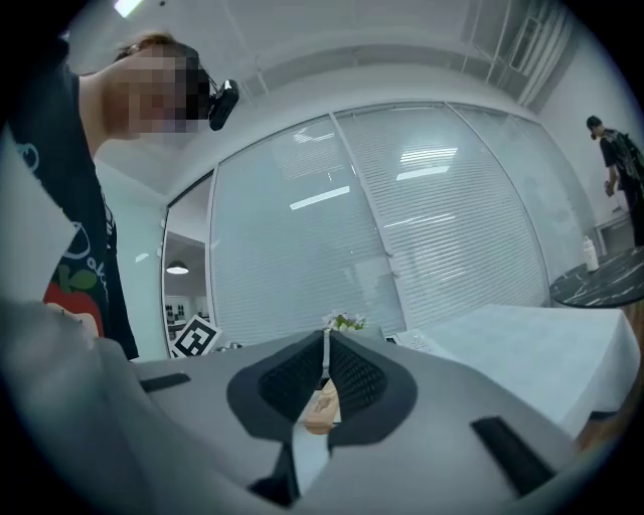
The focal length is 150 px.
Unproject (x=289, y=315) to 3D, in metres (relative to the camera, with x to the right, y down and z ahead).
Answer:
(-0.172, 0.297, 0.730)

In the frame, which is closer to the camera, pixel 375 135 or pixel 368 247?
pixel 368 247

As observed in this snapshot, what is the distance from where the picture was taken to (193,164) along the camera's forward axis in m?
1.225

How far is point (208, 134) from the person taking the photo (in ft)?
4.477

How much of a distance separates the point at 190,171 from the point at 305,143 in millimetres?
1308

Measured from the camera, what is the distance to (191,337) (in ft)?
0.513

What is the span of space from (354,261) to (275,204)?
58.1 cm

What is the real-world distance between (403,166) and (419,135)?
373 mm

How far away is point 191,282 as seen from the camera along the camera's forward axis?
303.3 centimetres

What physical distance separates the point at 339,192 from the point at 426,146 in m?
0.706

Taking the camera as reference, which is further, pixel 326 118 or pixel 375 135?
pixel 326 118

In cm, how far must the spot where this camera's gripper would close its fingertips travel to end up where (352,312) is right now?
61.5

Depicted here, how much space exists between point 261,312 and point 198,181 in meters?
1.466

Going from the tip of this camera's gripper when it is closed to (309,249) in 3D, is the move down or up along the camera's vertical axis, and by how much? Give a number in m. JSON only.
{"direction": "up", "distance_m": 0.087}

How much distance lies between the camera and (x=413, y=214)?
2.304ft

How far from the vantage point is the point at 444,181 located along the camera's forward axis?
2.289 feet

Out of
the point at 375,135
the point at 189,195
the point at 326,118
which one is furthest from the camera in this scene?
the point at 189,195

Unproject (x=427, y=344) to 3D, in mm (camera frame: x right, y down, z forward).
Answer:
(242, 205, 286)

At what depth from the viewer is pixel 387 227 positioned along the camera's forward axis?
71.4 cm

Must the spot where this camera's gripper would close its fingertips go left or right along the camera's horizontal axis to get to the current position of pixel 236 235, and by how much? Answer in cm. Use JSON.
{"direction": "left", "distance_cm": 55.0}

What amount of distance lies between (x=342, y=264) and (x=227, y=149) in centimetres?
145.0

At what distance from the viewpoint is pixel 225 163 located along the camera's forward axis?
3.662 feet

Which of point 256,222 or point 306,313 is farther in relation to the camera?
point 256,222

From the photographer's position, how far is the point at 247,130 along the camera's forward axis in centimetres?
110.3

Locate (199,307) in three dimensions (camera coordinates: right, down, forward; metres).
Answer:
(-2.598, 1.066, 2.596)

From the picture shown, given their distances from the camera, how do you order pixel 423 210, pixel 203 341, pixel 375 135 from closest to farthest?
pixel 203 341
pixel 423 210
pixel 375 135

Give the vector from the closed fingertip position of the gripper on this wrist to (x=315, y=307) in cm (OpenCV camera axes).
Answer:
(-3.2, 19.1, 60.4)
